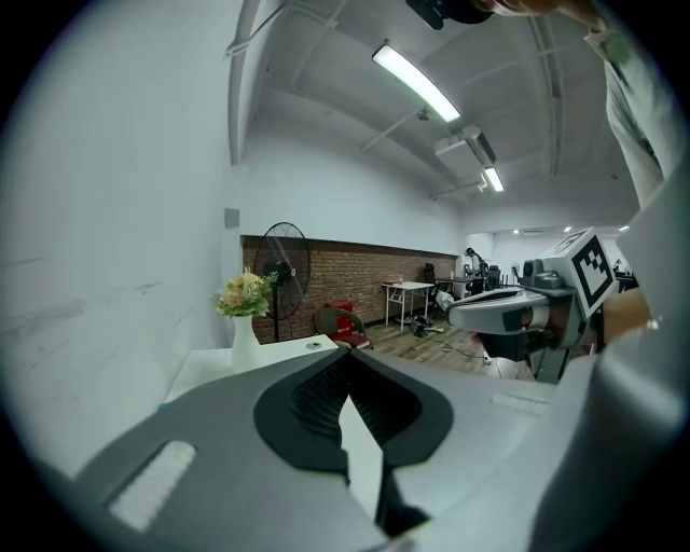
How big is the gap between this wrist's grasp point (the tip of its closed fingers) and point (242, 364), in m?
0.452

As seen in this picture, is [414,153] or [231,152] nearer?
[231,152]

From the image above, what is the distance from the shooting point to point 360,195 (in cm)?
230.8

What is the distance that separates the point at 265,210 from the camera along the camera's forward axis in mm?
1644

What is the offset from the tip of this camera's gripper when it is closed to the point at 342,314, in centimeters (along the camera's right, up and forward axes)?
(-4.5, -34.7, 147.6)

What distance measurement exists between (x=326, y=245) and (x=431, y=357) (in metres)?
1.964

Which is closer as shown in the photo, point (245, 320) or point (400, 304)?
point (245, 320)

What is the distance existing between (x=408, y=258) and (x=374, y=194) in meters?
1.402

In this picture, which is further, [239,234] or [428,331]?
[428,331]

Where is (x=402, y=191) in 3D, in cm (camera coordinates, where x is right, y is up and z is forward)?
(106.9, 156.4, 280.2)

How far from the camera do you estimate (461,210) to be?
418.0 centimetres

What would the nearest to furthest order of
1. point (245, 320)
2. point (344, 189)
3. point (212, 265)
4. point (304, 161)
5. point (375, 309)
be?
point (245, 320), point (212, 265), point (304, 161), point (344, 189), point (375, 309)

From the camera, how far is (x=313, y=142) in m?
1.819

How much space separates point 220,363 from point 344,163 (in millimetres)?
2578

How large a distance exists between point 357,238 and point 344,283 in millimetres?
674

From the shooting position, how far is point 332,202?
2075 millimetres

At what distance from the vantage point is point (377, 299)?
8.985 feet

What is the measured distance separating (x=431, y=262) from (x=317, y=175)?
3.117 metres

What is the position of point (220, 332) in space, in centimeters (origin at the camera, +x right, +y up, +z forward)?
(-101.3, -47.5, 108.5)

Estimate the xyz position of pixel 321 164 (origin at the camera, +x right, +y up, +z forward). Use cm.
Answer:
(-32.3, 146.5, 192.7)

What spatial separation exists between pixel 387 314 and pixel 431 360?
1.190 m

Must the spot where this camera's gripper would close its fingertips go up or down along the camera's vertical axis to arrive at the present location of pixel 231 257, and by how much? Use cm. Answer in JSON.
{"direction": "up", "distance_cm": 22.4}

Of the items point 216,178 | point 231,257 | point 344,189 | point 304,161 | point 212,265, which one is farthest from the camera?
point 344,189

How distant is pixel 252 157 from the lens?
1466mm

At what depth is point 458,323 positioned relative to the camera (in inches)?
6.43

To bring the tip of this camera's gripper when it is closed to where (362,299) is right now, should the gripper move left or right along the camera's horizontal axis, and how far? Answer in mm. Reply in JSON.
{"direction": "right", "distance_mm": 258}

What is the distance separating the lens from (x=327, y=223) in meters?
2.068
